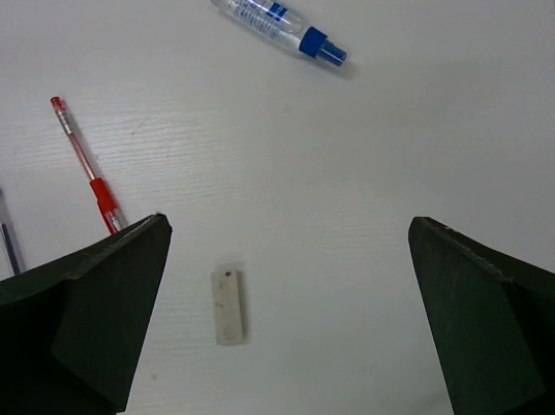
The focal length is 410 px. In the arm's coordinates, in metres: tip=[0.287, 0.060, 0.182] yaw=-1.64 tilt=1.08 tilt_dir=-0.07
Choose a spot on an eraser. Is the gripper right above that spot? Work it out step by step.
Eraser: at (229, 326)
Spot straight below the gripper: (288, 243)
Gap right in the image ~ -0.044 m
Gap up in the image ~ -0.062 m
Image right, in the arm's axes = (cos(yaw), sin(yaw)) = (cos(-1.64), sin(-1.64)) = (-0.069, -0.998)
Image up, in the arm's axes = (-sin(yaw), cos(yaw)) = (0.998, -0.069)
Move = gap right * image right + gap up * image up = -0.044 * (-0.069, -0.998) + (-0.062) * (0.998, -0.069) = (-0.059, 0.048) m
New position = tip + move = (0.287, 0.060) + (-0.059, 0.048) = (0.228, 0.108) m
Length of the move = sqrt((-0.059)**2 + 0.048**2) = 0.076 m
Lined up (within 0.02 m)? 0.076 >= 0.02, so no
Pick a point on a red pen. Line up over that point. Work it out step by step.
Red pen: at (108, 205)
Spot straight below the gripper: (288, 243)
Gap right in the image ~ -0.144 m
Gap up in the image ~ 0.029 m
Image right, in the arm's axes = (cos(yaw), sin(yaw)) = (cos(-1.64), sin(-1.64)) = (-0.069, -0.998)
Image up, in the arm's axes = (-sin(yaw), cos(yaw)) = (0.998, -0.069)
Move = gap right * image right + gap up * image up = -0.144 * (-0.069, -0.998) + 0.029 * (0.998, -0.069) = (0.039, 0.142) m
New position = tip + move = (0.287, 0.060) + (0.039, 0.142) = (0.326, 0.202) m
Length of the move = sqrt(0.039**2 + 0.142**2) = 0.147 m
Lined up already (within 0.02 m)? 0.147 >= 0.02, so no
